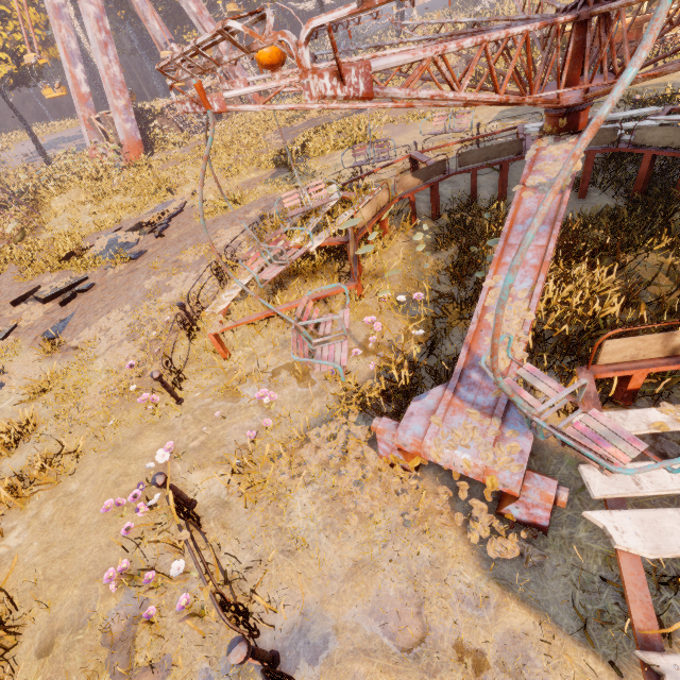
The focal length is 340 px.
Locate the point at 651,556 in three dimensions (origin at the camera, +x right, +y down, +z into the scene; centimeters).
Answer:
(217, 150, 236)

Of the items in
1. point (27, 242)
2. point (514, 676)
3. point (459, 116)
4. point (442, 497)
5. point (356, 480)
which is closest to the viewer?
point (514, 676)

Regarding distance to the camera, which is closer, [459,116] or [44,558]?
[44,558]

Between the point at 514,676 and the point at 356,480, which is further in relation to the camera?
the point at 356,480

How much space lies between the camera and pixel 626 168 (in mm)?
8133

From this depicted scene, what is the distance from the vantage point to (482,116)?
14.5m

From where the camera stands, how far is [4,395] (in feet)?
26.0

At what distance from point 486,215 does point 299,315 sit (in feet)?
10.7

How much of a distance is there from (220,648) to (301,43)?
4616 mm

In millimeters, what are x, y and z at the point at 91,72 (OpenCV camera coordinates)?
(-38947, -41949, 53375)

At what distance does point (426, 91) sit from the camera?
224 cm

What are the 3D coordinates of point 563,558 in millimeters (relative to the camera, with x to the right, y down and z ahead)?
(2020, 1972, 3070)

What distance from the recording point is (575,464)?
355 cm

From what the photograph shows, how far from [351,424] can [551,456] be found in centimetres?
233

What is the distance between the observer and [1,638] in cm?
383

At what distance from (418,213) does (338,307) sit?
14.1ft

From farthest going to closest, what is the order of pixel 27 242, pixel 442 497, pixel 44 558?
pixel 27 242 → pixel 44 558 → pixel 442 497

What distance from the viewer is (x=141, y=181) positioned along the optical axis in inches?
803

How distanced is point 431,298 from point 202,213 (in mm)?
4303

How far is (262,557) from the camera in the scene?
3676 millimetres

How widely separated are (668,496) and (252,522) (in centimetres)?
421

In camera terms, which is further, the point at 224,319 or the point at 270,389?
the point at 224,319

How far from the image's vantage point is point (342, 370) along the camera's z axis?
132 inches
